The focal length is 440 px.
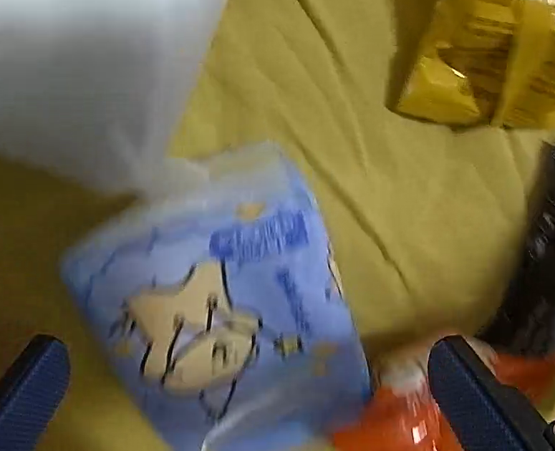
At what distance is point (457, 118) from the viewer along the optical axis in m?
0.130

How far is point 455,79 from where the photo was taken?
124mm

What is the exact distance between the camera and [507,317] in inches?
6.90

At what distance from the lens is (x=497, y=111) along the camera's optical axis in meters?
0.130

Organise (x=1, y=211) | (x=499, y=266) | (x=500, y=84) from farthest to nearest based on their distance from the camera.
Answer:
(x=499, y=266) > (x=500, y=84) > (x=1, y=211)

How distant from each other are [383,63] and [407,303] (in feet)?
0.275

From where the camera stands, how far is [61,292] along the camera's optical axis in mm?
116

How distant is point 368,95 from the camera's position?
121mm

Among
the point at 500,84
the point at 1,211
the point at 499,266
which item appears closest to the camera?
the point at 1,211

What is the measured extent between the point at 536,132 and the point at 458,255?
57mm

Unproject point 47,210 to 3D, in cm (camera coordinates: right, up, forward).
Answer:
(-6.2, 0.4, 10.7)

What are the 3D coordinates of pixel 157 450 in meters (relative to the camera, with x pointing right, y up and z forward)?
(-0.044, -0.087, 0.148)

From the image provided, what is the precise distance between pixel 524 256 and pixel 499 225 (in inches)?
1.09

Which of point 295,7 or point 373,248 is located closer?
point 295,7

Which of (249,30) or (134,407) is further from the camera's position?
(134,407)

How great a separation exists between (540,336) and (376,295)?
0.330 ft

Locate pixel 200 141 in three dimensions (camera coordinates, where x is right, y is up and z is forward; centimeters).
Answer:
(-2.0, 2.2, 11.2)

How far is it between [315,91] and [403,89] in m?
0.029

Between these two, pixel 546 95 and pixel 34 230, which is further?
pixel 546 95

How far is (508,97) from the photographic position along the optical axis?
12.8cm

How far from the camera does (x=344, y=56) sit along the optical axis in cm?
11.4

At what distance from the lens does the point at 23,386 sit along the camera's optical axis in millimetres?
76
